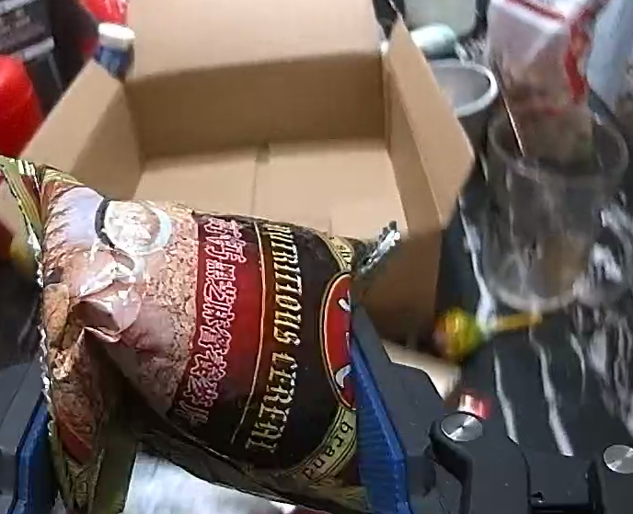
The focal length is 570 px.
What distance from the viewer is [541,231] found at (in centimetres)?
30.9

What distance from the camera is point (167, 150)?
1.688 ft

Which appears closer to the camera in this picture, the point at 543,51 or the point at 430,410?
the point at 430,410

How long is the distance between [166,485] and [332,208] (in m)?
0.264

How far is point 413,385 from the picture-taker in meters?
0.097

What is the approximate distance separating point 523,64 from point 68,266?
1.430 feet

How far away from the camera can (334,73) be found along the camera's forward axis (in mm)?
476

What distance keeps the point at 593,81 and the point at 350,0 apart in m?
0.388

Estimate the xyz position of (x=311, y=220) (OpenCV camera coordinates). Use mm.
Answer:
(-4, -28, 439)

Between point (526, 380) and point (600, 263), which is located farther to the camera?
point (600, 263)

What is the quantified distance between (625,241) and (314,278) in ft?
1.237

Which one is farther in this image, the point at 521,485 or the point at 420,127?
the point at 420,127

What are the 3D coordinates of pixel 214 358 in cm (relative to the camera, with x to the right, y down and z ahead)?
(-1.7, 1.7, 9.4)

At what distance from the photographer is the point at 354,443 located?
0.331ft

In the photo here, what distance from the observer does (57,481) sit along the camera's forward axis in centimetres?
8.3

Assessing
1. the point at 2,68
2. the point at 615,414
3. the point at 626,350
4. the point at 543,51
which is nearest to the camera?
the point at 615,414

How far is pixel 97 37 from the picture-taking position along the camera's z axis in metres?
0.473

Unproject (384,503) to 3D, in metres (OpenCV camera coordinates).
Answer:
(0.012, 0.038, 0.082)

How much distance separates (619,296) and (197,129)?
15.15 inches

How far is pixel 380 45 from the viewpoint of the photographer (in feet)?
1.531

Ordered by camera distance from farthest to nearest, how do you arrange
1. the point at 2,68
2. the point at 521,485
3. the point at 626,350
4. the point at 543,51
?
the point at 543,51 > the point at 2,68 > the point at 626,350 > the point at 521,485

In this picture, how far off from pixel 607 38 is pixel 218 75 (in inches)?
19.78

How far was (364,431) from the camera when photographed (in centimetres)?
9.6
